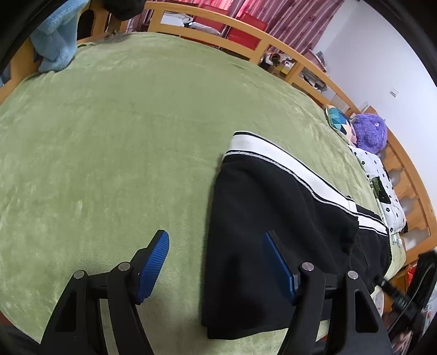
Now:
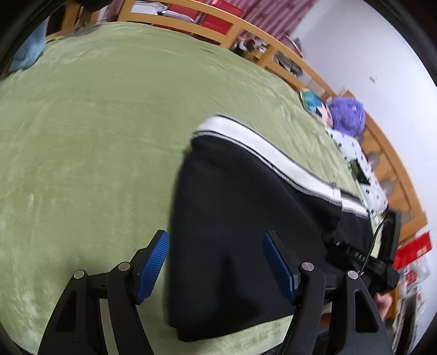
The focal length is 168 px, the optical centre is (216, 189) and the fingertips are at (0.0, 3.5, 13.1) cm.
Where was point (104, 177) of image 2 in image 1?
[159, 191]
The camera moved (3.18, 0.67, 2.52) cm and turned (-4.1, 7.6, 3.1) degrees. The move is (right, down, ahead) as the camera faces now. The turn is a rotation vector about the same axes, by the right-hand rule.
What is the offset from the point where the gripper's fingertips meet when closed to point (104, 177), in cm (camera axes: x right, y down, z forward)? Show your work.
In image 1: (159, 191)
Lens distortion: too large to triangulate
Estimated depth: about 15.6 cm
Right of the camera: about -12.5 cm
Down from the camera: about -1.4 cm
Offset = (right, down, depth) - fingertips = (-12.5, -1.4, 15.6) - (0.0, 3.5, 13.1) = (-12.5, -4.9, 2.5) cm
Between the fingers? no
